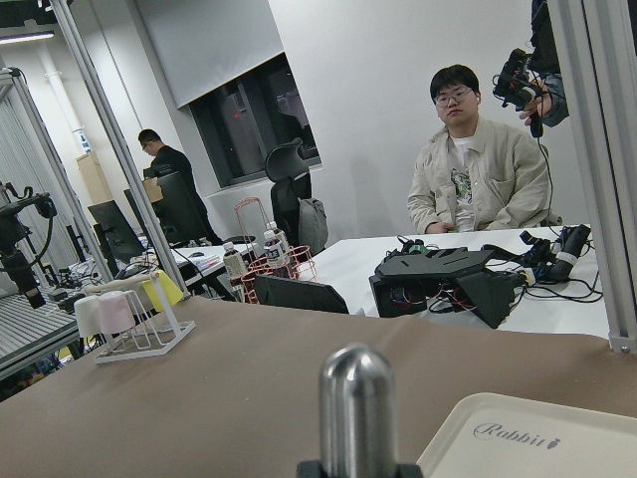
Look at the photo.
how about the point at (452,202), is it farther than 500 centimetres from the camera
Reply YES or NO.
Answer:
NO
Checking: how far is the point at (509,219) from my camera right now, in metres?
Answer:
1.770 metres
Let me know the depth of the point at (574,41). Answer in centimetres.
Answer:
46.1 centimetres
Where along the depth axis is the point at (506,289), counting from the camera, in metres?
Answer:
0.907 metres
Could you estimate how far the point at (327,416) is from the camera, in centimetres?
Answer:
13.0 centimetres
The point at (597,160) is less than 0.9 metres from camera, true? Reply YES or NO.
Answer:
YES
